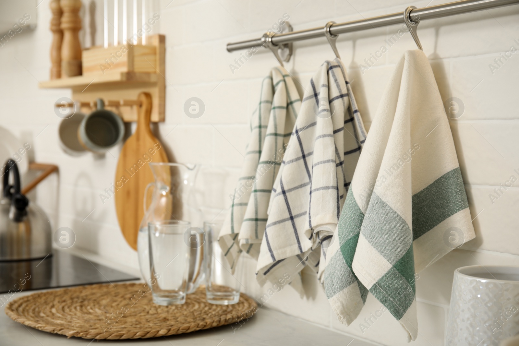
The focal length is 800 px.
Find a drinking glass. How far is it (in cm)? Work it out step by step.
Position in the image: (173, 259)
Endpoints: (167, 304), (178, 221)
Size in the image = √((178 − 167)² + (304 − 221)²) = 84 px
Real size ≈ 13.7 cm
Depth = focal length × real size ÷ size in the image = 800 × 13.7 ÷ 84 = 130.5 cm
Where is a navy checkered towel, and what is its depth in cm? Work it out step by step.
Position in the image: (312, 177)
Endpoints: (275, 280), (341, 63)
Size in the image = √((341 − 275)² + (280 − 63)²) = 227 px
Real size ≈ 33.2 cm
Depth = focal length × real size ÷ size in the image = 800 × 33.2 ÷ 227 = 117.0 cm
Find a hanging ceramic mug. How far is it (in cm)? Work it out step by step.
Position in the image: (101, 129)
Endpoints: (86, 148), (114, 112)
Size in the image = √((114 − 86)² + (148 − 112)²) = 46 px
Real size ≈ 9.3 cm
Depth = focal length × real size ÷ size in the image = 800 × 9.3 ÷ 46 = 161.7 cm
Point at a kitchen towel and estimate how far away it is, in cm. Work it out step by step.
Position in the image: (399, 202)
Endpoints: (350, 322), (424, 54)
Size in the image = √((424 − 350)² + (322 − 54)²) = 278 px
Real size ≈ 36.7 cm
Depth = focal length × real size ÷ size in the image = 800 × 36.7 ÷ 278 = 105.6 cm
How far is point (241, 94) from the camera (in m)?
1.37
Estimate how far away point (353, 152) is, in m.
1.17
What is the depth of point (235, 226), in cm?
125.5
